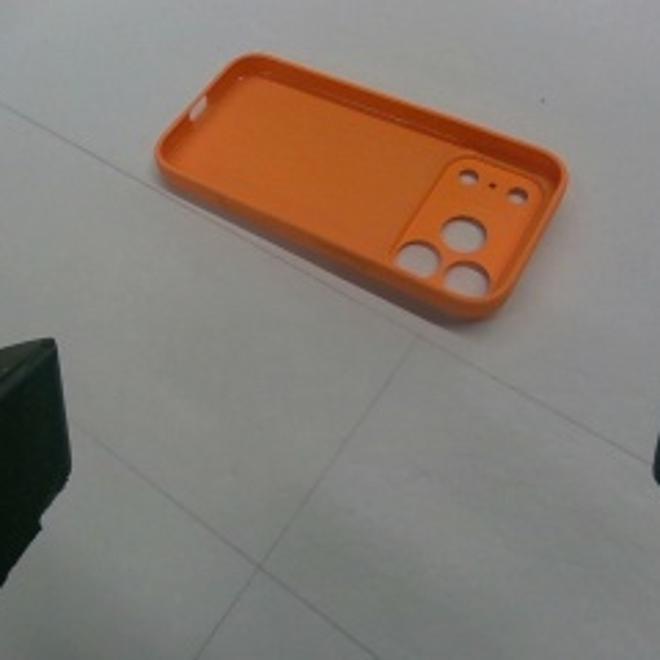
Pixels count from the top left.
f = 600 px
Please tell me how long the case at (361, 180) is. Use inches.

6.2 inches.

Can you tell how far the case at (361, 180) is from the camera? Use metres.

0.241 metres.

